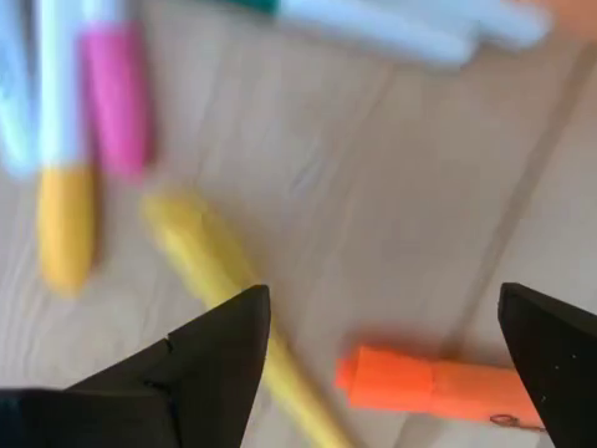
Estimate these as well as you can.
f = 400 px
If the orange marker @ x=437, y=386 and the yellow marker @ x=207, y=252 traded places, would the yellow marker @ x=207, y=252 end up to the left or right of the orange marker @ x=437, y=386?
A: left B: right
B
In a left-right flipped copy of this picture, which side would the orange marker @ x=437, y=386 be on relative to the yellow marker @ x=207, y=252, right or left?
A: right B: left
B
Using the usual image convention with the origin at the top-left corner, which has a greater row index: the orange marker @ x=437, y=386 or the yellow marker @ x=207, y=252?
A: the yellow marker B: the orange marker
B
